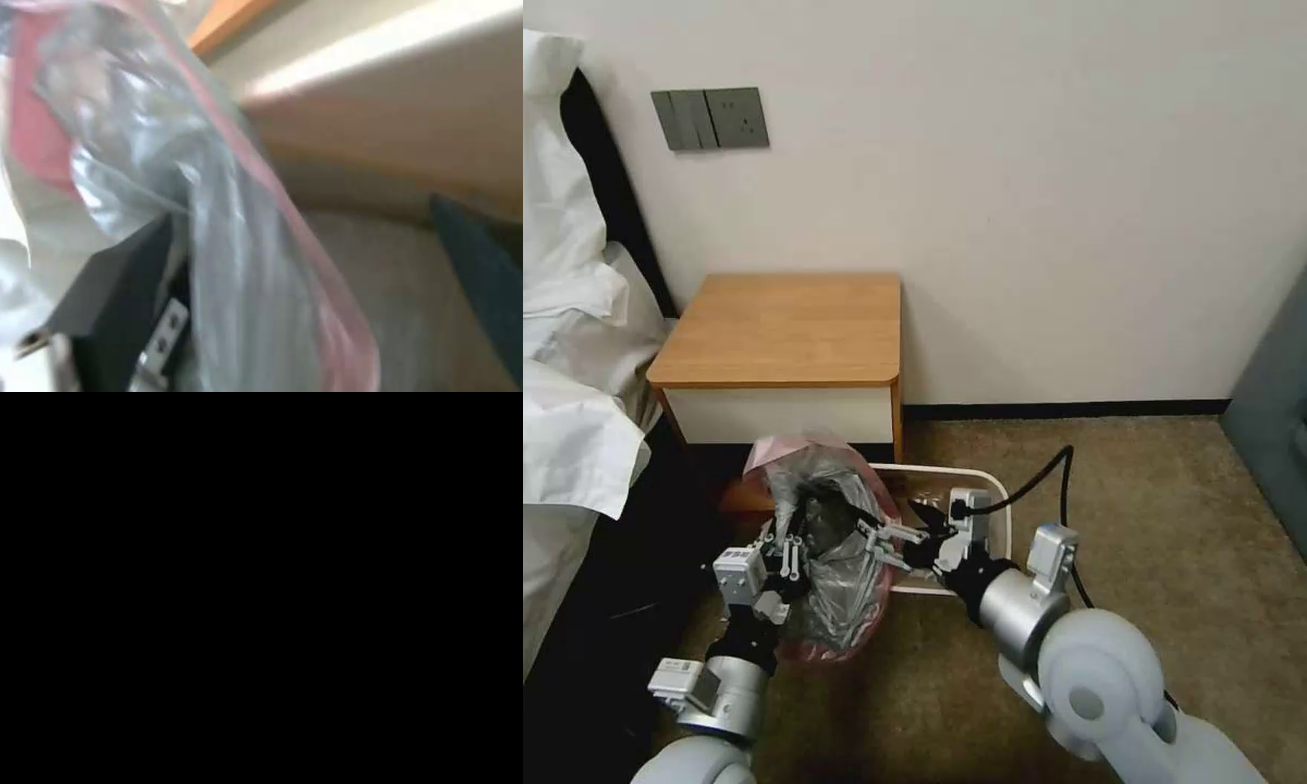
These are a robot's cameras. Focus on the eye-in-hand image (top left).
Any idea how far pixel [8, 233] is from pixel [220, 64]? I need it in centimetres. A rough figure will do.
approx. 26 cm
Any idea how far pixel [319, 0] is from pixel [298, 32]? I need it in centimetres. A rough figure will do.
approx. 4 cm
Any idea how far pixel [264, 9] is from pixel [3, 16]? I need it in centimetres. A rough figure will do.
approx. 41 cm
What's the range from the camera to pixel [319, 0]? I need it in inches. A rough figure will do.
approx. 13 in
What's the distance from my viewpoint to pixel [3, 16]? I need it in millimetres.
approx. 522 mm
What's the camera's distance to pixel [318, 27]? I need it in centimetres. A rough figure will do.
approx. 35 cm
